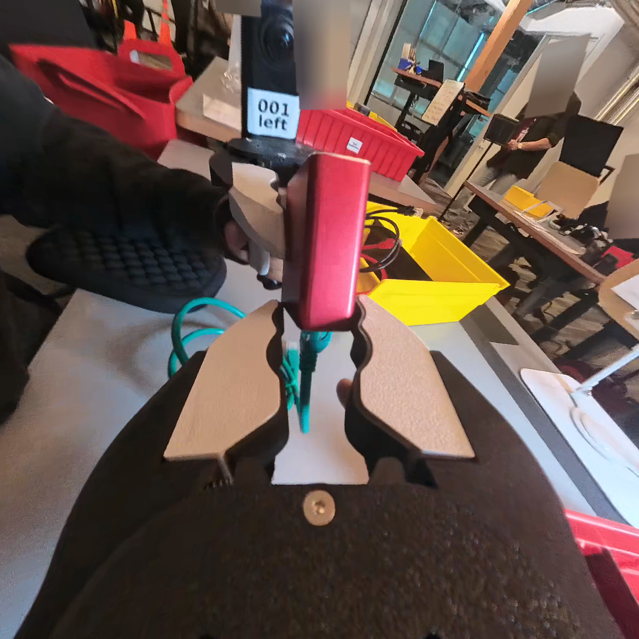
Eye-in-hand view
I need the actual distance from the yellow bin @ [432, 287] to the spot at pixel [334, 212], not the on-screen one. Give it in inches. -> 11 inches
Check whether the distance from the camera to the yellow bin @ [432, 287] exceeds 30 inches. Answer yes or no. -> No
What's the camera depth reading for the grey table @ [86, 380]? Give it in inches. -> 8 inches
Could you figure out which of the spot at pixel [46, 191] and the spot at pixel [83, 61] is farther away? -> The spot at pixel [83, 61]
